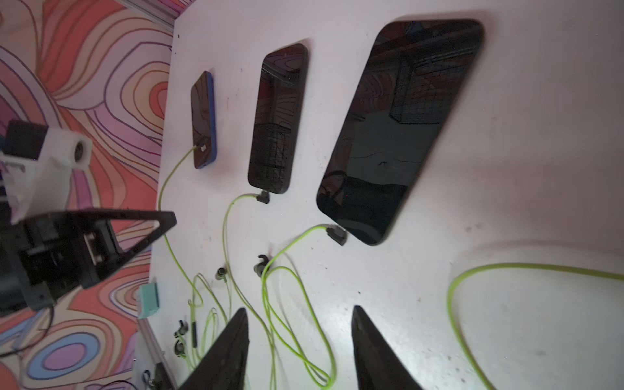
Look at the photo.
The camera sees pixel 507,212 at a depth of 12.3 centimeters.
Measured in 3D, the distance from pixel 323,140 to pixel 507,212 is 14.4 centimeters.
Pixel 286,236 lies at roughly 24.2 centimeters from the camera.
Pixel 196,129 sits 39.6 centimeters from the camera.
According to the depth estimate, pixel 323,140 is 21.4 centimeters from the camera.
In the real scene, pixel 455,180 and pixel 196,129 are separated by 39.8 centimeters, point to point.
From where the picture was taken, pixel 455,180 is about 14.0 centimeters away.
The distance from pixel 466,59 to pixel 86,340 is 86.9 centimeters.
